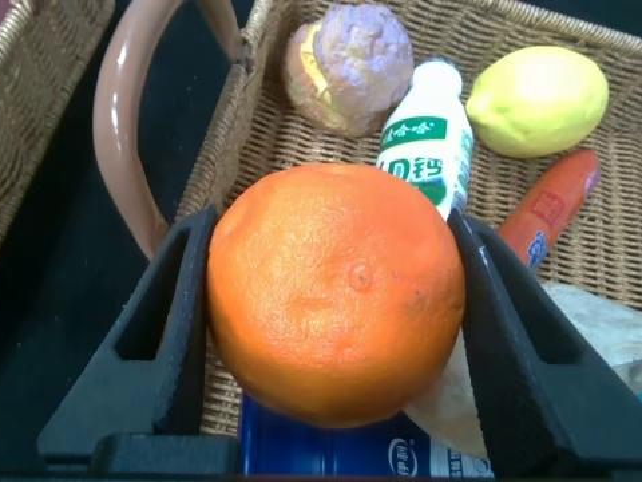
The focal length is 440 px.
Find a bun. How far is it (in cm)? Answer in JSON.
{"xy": [351, 60], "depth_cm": 23.8}
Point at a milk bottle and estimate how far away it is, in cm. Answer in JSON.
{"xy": [424, 134], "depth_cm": 23.0}
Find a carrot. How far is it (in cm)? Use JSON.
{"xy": [549, 208], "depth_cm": 25.4}
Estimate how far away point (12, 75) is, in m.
0.203
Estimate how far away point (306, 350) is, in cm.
9.3
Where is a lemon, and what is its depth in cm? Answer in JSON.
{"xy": [538, 98], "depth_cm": 24.4}
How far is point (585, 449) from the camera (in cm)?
7.0
